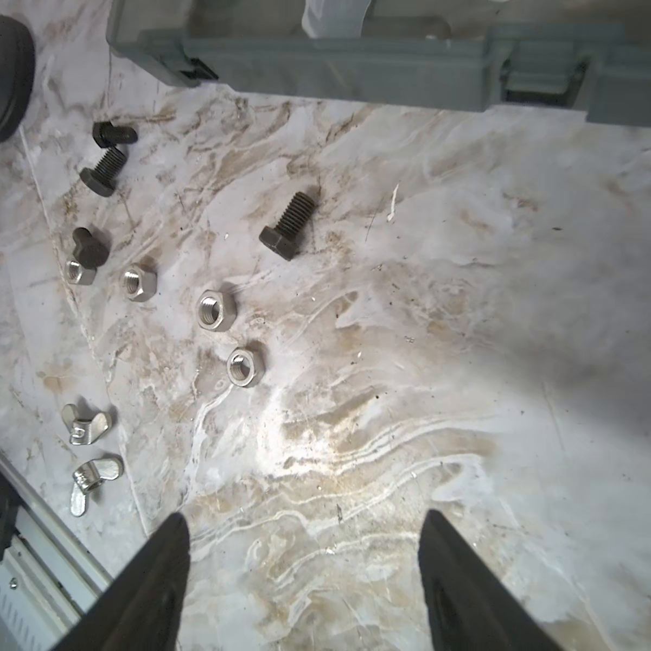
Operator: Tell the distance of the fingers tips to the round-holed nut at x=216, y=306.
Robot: 0.170 meters
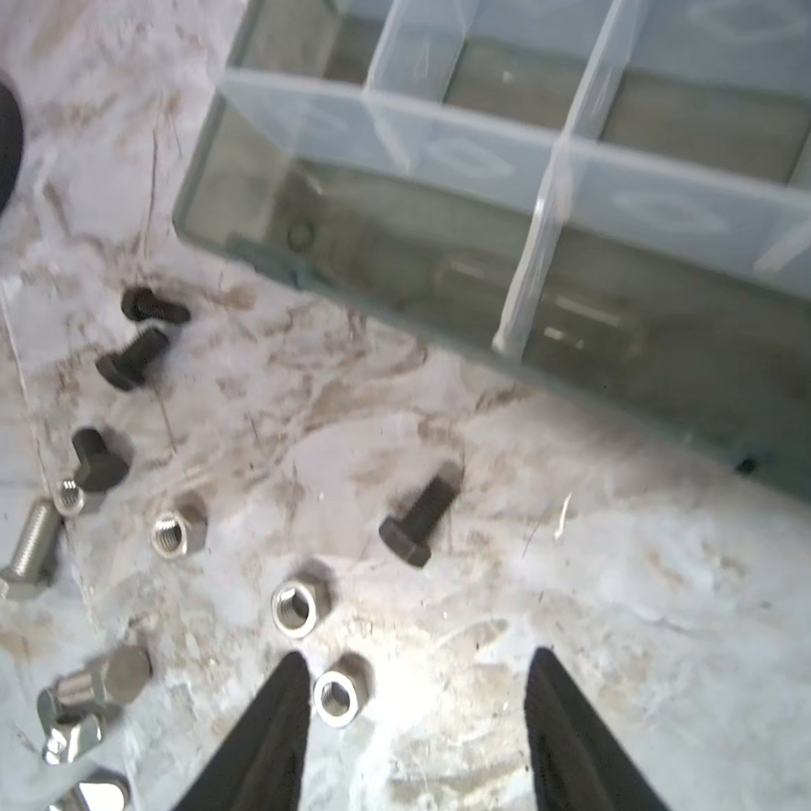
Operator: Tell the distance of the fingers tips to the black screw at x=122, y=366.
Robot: 0.228 meters
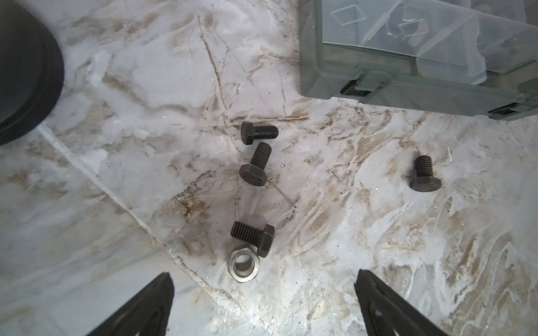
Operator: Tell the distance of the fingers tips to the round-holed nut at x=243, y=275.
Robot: 0.072 meters
